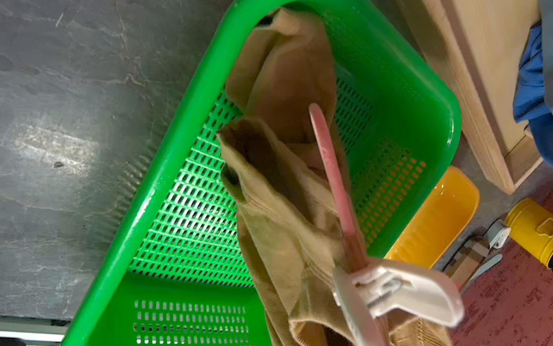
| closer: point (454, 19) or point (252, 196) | point (252, 196) |
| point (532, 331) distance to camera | 25.9 inches |
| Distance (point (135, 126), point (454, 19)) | 13.8 inches |
